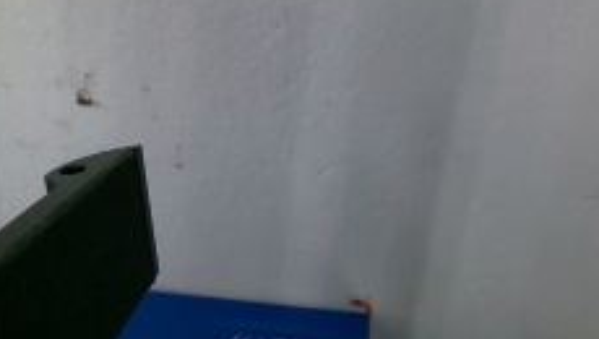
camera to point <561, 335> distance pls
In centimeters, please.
22.6 centimeters

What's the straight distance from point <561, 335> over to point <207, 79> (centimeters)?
17.7 centimeters

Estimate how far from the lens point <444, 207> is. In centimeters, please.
21.6 centimeters

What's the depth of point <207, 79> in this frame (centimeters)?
21.6 centimeters

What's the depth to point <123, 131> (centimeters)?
22.8 centimeters

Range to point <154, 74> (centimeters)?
21.8 centimeters

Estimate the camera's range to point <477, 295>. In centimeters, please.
22.6 centimeters

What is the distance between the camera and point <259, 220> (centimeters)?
23.1 centimeters

